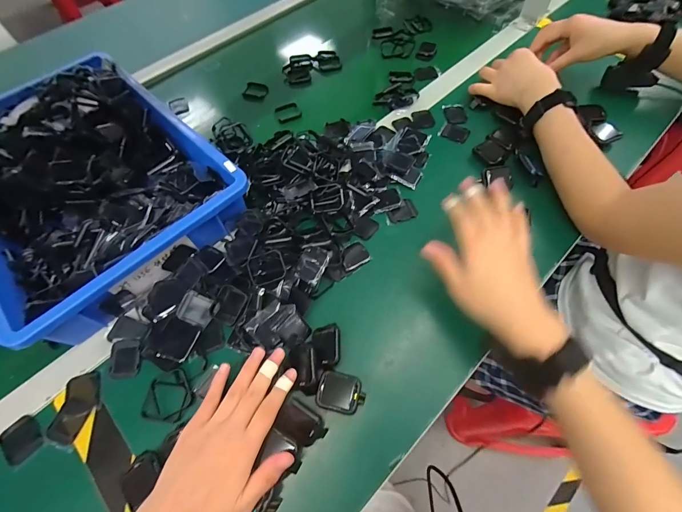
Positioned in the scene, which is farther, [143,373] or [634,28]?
[634,28]

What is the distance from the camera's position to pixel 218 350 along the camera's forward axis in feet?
1.19

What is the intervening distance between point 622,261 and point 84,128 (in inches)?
29.88

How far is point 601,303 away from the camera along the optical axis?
1.474 ft

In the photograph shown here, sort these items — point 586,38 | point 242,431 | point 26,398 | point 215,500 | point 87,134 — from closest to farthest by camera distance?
point 215,500
point 242,431
point 26,398
point 87,134
point 586,38

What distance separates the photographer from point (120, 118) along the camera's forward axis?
500mm

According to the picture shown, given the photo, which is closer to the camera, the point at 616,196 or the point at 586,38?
the point at 616,196

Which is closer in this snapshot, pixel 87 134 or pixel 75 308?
pixel 75 308

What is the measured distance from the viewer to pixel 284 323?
1.174ft

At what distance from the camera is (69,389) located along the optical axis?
0.35 m

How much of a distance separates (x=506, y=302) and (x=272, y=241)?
0.887 feet

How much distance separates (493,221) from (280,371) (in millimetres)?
276

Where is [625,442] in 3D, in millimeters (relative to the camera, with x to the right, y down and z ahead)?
(224, 147, 252)

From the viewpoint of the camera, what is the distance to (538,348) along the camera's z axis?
275 millimetres

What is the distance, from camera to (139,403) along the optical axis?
0.34 m

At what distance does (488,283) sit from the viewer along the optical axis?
313 millimetres

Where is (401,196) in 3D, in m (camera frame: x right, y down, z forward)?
(0.085, -0.084, 0.453)

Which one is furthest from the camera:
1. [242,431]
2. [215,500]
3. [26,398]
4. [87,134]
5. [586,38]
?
[586,38]

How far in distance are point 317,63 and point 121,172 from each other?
40.8 cm

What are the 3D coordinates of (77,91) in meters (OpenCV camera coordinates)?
(-0.387, -0.242, 0.470)

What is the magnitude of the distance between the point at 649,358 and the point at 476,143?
364mm

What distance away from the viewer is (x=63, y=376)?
1.177 ft
